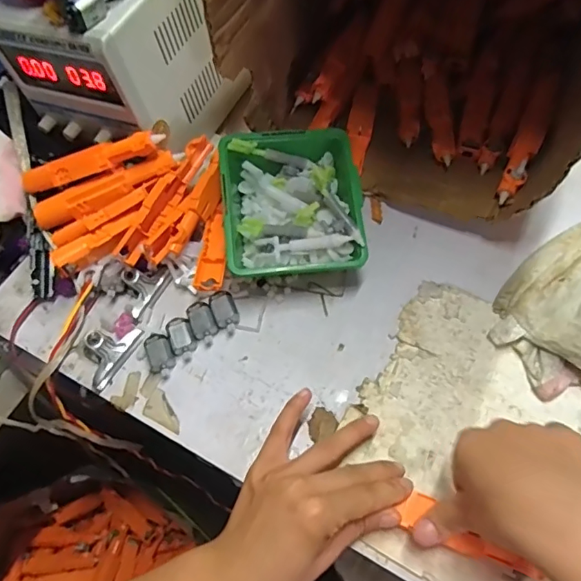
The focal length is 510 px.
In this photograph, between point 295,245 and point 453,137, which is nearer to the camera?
point 295,245

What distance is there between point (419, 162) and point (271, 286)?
18.0cm

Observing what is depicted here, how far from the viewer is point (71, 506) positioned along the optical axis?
766 mm

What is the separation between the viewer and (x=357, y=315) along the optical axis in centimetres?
41.8

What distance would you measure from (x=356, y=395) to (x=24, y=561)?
60.4cm

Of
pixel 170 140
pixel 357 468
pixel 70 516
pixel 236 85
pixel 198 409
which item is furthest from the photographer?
pixel 70 516

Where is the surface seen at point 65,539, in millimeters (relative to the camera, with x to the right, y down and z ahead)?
(-320, 355, 729)

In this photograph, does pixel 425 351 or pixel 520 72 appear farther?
pixel 520 72

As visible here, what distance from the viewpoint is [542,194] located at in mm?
369

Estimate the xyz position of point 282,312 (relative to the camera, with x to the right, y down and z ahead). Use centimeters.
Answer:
(-0.7, 1.9, 42.3)

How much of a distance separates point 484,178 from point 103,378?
0.361 m

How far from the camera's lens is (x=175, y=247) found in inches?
16.26

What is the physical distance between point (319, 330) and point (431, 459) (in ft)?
0.415

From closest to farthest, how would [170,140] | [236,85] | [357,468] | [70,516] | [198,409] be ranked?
[357,468]
[198,409]
[170,140]
[236,85]
[70,516]

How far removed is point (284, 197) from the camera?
1.384ft

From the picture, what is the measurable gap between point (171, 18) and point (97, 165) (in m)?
0.125

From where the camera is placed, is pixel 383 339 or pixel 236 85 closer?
pixel 383 339

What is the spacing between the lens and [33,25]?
0.367 metres

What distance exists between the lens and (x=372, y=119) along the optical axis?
18.83 inches

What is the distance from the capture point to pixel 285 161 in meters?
0.434

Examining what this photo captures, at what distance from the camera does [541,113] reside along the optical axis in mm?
428

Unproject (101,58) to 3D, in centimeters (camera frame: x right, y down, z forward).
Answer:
(-13.0, -15.9, 35.2)

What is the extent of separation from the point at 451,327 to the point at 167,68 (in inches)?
12.06
